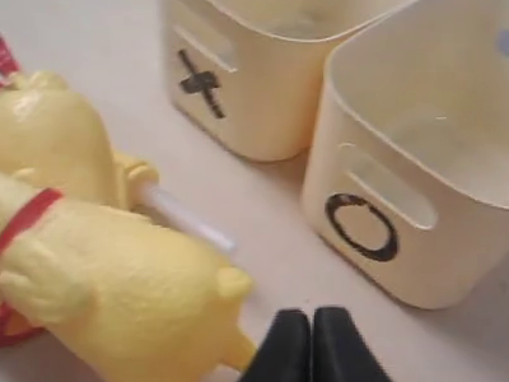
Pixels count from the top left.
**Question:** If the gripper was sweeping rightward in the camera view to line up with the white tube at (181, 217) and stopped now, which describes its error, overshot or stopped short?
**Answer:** overshot

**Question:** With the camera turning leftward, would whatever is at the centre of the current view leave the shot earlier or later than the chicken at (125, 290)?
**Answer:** earlier

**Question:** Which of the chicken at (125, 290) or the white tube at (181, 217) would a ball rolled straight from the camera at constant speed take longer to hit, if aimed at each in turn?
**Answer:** the white tube

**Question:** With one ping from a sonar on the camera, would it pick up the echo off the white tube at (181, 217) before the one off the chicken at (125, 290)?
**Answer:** no

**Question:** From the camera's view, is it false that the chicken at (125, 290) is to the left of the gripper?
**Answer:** no

